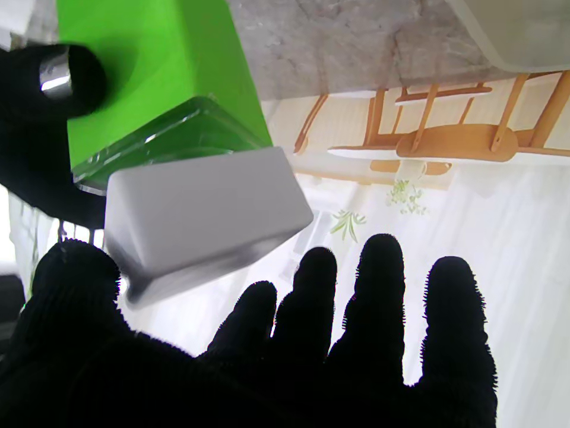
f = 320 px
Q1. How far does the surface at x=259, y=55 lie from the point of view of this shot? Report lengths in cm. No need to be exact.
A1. 55 cm.

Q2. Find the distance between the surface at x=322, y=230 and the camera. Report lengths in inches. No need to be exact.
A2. 24 in.

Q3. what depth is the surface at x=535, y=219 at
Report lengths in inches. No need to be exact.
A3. 14 in.

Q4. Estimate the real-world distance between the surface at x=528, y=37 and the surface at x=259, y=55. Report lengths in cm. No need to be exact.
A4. 38 cm.

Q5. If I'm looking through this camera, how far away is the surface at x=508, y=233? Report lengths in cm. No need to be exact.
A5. 38 cm.

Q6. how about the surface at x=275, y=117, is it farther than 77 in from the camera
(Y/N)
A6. N.

